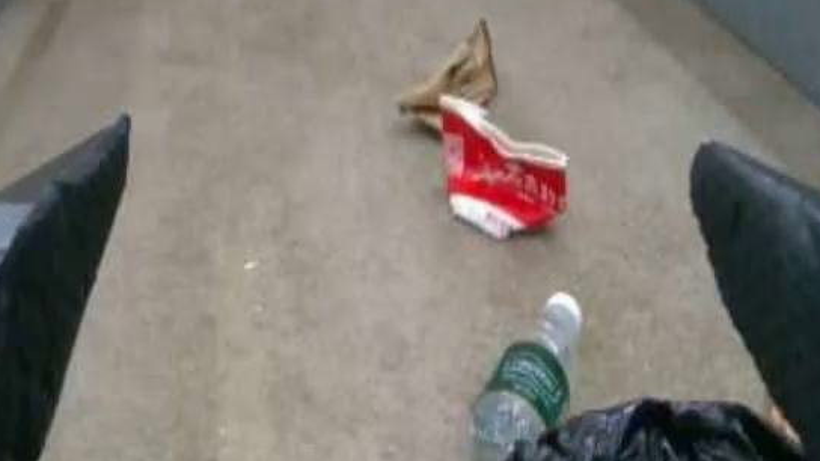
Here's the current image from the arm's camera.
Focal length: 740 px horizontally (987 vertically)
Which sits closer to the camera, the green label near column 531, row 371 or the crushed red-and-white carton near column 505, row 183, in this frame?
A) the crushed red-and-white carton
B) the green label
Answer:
B
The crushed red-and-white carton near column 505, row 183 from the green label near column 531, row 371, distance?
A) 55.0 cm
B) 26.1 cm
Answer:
B
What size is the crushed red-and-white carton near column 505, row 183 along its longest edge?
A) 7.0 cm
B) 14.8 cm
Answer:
B
